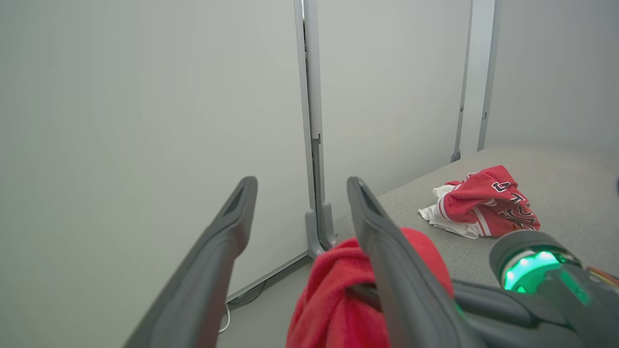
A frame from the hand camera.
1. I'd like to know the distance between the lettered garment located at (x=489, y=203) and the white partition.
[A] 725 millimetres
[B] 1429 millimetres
A
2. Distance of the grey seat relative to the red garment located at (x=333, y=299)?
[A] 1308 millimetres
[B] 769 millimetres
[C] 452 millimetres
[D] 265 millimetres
B
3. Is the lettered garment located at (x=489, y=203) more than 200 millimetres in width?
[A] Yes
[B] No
B
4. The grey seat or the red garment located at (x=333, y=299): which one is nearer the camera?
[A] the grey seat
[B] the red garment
B
